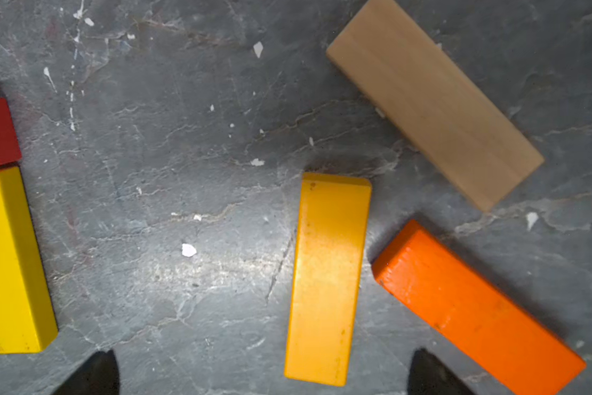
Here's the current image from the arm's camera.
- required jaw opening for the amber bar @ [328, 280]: 29 mm.
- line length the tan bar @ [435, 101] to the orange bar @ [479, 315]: 88 mm.
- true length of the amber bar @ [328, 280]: 92 mm.
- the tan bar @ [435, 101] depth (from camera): 141 mm.
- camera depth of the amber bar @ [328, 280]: 158 mm.
